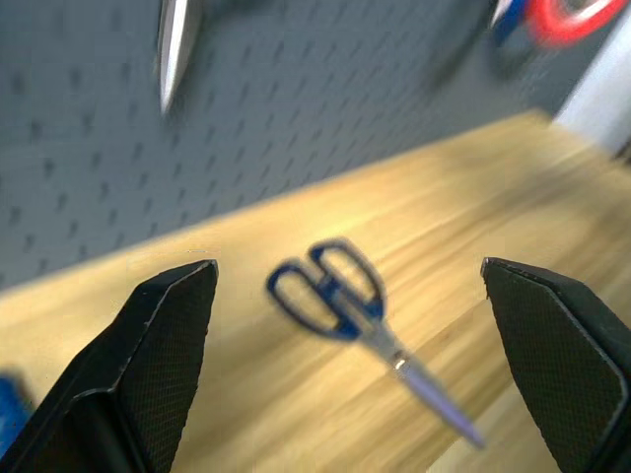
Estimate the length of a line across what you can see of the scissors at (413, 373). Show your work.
True size ≈ 15.2 cm
Opposite edges: (318, 278), (483, 443)
Size in pixels = √((483 − 318)² + (443 − 278)²) = 233 px
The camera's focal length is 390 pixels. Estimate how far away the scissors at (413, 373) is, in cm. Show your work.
Depth = focal length × true size / size in pixels = 390 × 15.2 / 233 = 25.4 cm
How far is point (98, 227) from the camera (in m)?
0.265
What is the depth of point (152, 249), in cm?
29.7
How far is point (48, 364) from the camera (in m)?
0.228
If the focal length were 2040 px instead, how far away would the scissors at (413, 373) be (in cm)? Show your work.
Depth = focal length × true size / size in pixels = 2040 × 15.2 / 233 = 133.1 cm
